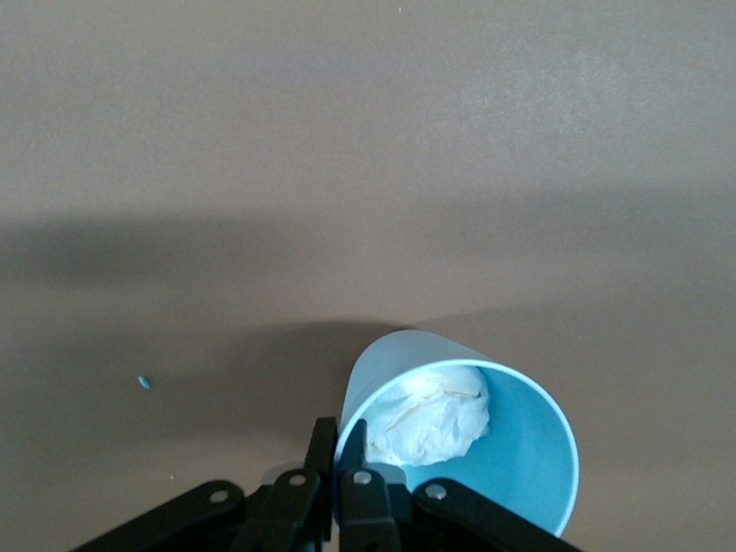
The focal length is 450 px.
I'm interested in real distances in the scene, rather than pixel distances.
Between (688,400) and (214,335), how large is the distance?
0.254 meters

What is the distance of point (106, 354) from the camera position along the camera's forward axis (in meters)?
0.213

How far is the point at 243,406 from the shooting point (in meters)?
0.222

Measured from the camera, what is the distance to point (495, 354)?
0.747ft

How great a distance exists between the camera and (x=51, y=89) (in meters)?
0.184

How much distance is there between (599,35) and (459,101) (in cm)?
6.8

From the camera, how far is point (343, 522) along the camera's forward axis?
3.62 inches

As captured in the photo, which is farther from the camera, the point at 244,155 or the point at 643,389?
the point at 643,389

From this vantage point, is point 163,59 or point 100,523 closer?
point 163,59

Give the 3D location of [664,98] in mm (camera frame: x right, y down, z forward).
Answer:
(134, -82, 202)

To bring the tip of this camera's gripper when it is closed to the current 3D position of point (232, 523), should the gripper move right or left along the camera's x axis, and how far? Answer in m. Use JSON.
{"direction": "left", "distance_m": 0.022}

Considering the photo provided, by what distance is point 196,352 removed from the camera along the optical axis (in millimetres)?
214

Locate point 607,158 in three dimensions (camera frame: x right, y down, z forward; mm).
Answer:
(111, -56, 207)

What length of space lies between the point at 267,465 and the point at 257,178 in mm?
146

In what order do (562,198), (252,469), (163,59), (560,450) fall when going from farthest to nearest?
(252,469) > (562,198) > (163,59) > (560,450)

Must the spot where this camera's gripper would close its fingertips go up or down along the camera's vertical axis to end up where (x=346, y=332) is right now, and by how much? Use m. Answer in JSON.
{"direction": "up", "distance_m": 0.033}

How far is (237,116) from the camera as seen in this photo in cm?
19.2

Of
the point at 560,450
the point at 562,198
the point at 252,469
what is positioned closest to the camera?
the point at 560,450

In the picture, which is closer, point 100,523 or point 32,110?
point 32,110

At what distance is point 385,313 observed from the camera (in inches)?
8.54

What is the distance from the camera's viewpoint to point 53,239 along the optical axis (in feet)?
0.651

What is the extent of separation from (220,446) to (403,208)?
15.2cm

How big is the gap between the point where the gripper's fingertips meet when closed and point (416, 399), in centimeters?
3.3

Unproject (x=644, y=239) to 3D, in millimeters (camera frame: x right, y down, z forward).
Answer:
(135, -19, 218)

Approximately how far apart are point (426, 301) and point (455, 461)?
74 mm

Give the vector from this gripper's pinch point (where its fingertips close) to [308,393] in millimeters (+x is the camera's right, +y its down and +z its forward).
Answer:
(-20, -2, 59)

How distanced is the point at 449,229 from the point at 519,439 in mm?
97
